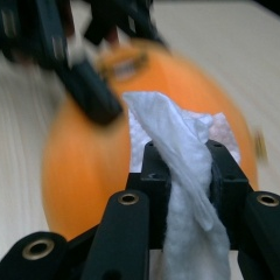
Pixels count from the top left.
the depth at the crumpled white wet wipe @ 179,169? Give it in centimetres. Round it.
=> 8 centimetres
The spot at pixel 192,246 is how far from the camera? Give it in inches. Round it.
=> 3 inches
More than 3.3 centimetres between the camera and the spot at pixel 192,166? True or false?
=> true
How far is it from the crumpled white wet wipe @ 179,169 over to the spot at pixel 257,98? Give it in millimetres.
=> 274 millimetres
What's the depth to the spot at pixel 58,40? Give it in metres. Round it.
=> 0.12 metres
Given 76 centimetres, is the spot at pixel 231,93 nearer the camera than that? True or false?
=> true
